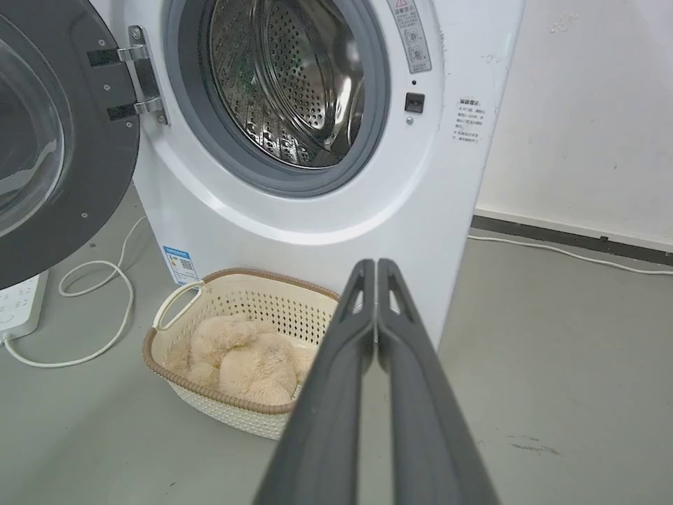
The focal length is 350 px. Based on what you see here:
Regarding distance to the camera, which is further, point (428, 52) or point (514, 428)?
point (514, 428)

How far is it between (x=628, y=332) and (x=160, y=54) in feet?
3.411

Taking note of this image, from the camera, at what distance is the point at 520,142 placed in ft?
2.788

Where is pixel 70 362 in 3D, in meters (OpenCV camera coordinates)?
(-0.516, 0.214, 0.705)

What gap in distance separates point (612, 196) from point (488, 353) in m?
0.559

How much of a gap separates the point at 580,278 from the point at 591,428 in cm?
42.8

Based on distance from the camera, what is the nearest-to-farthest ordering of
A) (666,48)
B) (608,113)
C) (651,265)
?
(666,48), (608,113), (651,265)

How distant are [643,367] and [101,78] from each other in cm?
106.8

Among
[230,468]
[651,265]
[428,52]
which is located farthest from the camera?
[651,265]

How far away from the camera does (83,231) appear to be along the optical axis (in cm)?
56.0

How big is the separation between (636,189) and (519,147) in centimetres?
31.4

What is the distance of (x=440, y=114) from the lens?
399 mm

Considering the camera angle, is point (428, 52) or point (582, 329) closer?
point (428, 52)

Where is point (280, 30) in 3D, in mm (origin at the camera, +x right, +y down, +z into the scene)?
(-110, -443, 688)

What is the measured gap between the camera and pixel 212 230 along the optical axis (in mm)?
666

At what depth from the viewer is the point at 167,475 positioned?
0.537 m

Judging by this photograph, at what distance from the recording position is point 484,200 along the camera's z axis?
97.9cm

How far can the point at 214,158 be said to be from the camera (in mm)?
589

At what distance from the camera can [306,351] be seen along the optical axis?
623mm

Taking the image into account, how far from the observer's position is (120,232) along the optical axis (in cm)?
107.8

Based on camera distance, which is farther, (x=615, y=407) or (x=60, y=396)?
(x=60, y=396)

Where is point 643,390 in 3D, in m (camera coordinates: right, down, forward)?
(0.588, 0.266, 0.596)

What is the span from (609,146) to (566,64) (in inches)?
9.04
